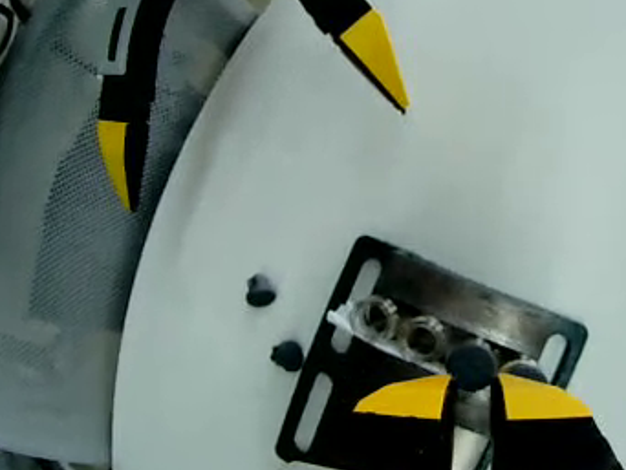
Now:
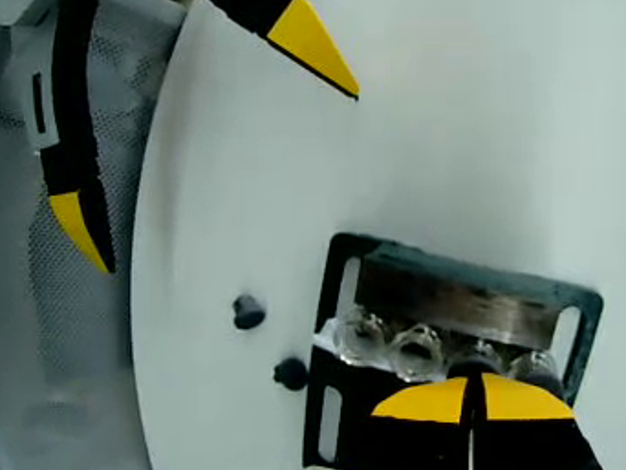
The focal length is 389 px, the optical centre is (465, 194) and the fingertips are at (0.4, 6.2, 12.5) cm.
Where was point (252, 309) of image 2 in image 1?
[265, 288]
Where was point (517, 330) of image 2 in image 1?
[513, 334]
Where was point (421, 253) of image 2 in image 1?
[435, 265]
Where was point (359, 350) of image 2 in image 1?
[370, 331]
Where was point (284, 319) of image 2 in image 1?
[292, 304]
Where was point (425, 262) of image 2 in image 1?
[439, 269]
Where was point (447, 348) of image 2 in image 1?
[450, 340]
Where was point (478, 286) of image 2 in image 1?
[486, 291]
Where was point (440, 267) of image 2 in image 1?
[453, 274]
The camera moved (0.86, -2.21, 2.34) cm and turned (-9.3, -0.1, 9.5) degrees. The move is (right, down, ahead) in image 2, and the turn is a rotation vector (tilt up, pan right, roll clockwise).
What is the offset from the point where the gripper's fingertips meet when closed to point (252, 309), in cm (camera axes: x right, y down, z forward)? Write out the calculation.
In image 1: (265, 288)
Lens distortion: noticeable, but triangulation still works here
Without the rotation = (265, 288) rotated by (9.3, 0.1, -9.5) degrees = (285, 254)
Parallax in y = 254 - 309 = -55 px
Pixels from centre = 254 - 194 = 60 px
Depth = (focal length * move down - pixels from centre * move ahead) / parallax = (389 * (-2.21) - 60 * 2.34) / (-55) = (-859.69 - 140.4) / (-55) = -1000.09 / (-55) = 18.2 cm
Right of the camera ~ -11.6 cm
Down from the camera ~ 6.3 cm
From the fingertips = (right, down, depth) - fingertips = (-11.6, 6.3, 18.2) - (0.4, 6.2, 12.5) = (-12.0, 0.1, 5.7) cm
Between the fingers? no
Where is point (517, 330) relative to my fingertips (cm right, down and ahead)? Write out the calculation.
In image 1: (513, 334)
Lens distortion: small
Without the rotation = (513, 334) rotated by (9.3, 0.1, -9.5) degrees = (528, 257)
Parallax in y = 257 - 330 = -73 px
Pixels from centre = 257 - 194 = 63 px
Depth = (focal length * move down - pixels from centre * move ahead) / parallax = (389 * (-2.21) - 63 * 2.34) / (-73) = (-859.69 - 147.42) / (-73) = -1007.11 / (-73) = 13.8 cm
Right of the camera ~ 1.9 cm
Down from the camera ~ 5.1 cm
From the fingertips = (right, down, depth) - fingertips = (1.9, 5.1, 13.8) - (0.4, 6.2, 12.5) = (1.5, -1.1, 1.3) cm
Between the fingers? maybe
